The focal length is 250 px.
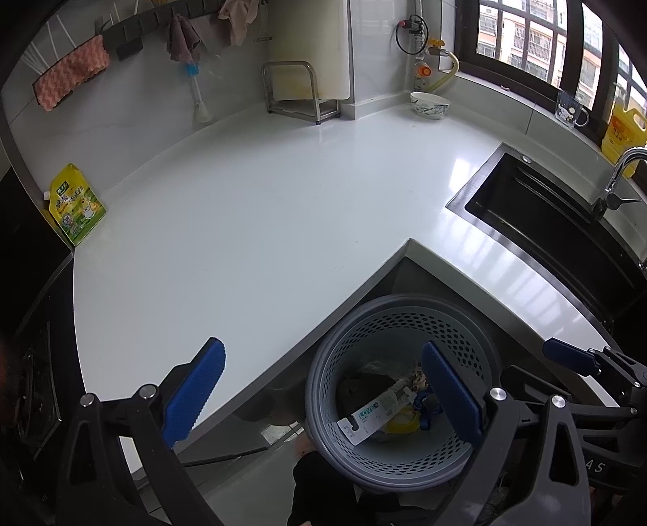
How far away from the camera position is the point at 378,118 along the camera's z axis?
547 mm

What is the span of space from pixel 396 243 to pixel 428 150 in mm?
287

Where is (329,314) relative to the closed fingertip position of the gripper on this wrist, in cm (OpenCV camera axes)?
(0.6, 1.0, 11.9)

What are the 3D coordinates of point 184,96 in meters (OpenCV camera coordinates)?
(-0.349, -0.437, 0.430)

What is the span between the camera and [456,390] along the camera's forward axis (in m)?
0.073

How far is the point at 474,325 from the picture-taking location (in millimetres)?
291

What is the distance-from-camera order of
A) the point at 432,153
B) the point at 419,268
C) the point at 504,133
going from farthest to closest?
the point at 504,133
the point at 432,153
the point at 419,268

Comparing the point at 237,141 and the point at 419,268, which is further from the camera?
the point at 237,141

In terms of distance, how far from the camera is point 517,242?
1.751 feet

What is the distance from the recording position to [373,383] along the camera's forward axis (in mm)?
429

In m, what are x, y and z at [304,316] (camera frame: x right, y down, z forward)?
(-0.020, 0.046, 0.250)

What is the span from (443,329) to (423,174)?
26.2 cm

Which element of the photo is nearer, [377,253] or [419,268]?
[377,253]

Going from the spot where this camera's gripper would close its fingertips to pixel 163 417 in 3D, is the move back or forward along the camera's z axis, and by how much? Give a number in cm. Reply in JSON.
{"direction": "back", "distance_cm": 7.4}

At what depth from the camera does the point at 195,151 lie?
521mm

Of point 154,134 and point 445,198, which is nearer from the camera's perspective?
point 445,198

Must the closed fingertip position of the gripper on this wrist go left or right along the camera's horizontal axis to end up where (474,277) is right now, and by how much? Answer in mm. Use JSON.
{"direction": "right", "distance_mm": 183}

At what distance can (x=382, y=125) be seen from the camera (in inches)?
20.32

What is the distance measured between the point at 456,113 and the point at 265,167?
0.626 m

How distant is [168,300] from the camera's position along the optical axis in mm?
270

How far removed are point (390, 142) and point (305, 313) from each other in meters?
0.410

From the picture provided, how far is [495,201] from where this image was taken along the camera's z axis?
0.563 m

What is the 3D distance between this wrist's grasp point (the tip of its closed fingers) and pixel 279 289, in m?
0.149

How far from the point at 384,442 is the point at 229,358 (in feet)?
1.203

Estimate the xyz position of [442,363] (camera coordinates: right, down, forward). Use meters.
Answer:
(0.048, 0.037, 0.087)

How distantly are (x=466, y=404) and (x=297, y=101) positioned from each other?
0.736 meters

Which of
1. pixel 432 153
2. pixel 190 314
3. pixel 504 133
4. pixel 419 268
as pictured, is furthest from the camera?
pixel 504 133
